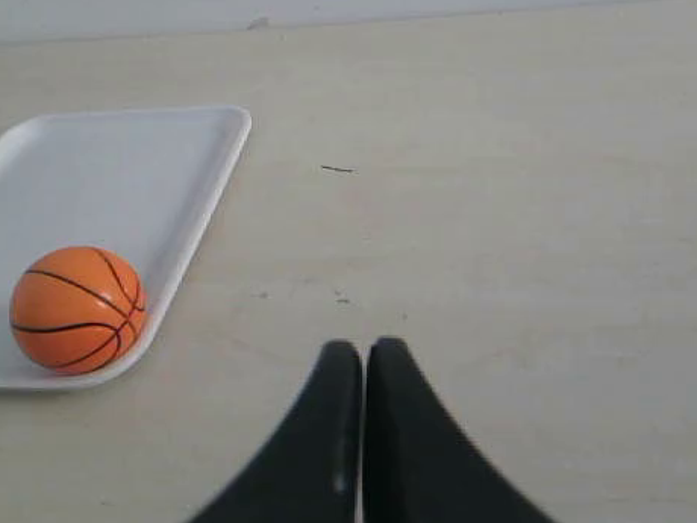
So is the orange ball left of the fingers, or right of them? Use a full sentence. Aligning the TCP with the orange ball requires a shift to the left.
In the direction the fingers point, how far is the orange ball ahead of the jaws? Use a full sentence. Along where the gripper points, the separation between its tips and the orange ball is 7.8 inches.
